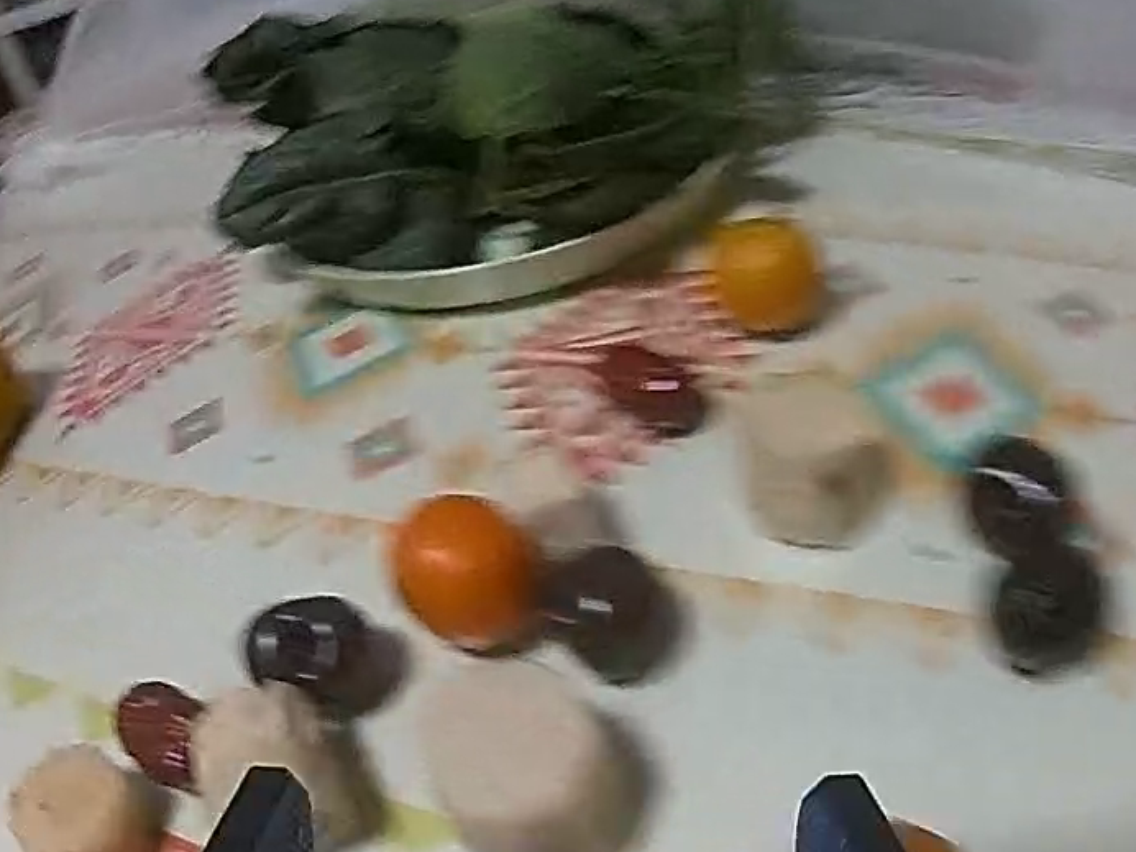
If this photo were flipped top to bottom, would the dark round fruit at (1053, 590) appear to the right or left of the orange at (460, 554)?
Right.

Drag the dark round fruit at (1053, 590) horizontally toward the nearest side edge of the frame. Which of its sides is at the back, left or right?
Left.

